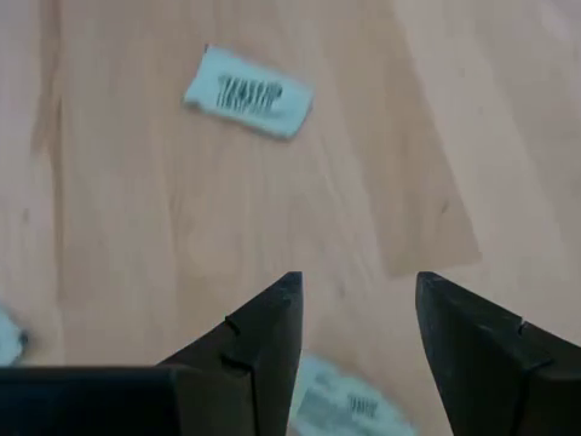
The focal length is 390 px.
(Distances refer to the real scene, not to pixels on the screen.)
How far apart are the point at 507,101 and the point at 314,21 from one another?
12.0 cm

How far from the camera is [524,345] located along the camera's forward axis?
0.062m

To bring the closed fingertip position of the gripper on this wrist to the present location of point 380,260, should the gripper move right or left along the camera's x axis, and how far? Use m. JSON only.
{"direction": "right", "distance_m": 0.023}

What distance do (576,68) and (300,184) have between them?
7.29 inches

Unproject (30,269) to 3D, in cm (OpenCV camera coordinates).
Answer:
(-11.1, 2.2, 17.6)

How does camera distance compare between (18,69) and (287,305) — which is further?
(18,69)

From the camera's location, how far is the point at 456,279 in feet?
0.586

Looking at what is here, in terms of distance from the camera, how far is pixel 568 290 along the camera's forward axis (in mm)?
178

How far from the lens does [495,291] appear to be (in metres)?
0.177

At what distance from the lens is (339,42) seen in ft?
0.728

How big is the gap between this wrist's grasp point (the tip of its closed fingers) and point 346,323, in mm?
69

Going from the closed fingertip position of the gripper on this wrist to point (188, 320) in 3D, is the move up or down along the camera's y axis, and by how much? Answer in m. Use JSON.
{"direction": "down", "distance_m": 0.024}

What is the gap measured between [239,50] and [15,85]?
0.370 ft

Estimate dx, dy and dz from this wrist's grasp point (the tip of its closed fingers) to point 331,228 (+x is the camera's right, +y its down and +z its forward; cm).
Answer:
(0.0, -1.4, 7.7)

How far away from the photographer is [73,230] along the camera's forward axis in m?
0.182

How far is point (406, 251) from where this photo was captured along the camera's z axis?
182 mm

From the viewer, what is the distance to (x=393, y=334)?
170 mm

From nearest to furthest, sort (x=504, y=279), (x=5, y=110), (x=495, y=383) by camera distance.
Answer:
(x=495, y=383), (x=504, y=279), (x=5, y=110)

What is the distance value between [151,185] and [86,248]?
0.129 feet

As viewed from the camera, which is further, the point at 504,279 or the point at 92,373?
the point at 504,279

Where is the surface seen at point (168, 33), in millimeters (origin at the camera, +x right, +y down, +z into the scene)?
(-66, -101, 220)

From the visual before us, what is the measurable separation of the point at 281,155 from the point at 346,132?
0.037 meters

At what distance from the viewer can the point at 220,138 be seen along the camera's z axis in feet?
0.655

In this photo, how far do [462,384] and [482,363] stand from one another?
1.0 centimetres

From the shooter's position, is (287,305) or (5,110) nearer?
(287,305)

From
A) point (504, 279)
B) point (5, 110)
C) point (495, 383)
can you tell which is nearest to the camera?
point (495, 383)

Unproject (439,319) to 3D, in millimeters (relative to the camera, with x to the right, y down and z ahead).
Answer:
(34, 23, 86)
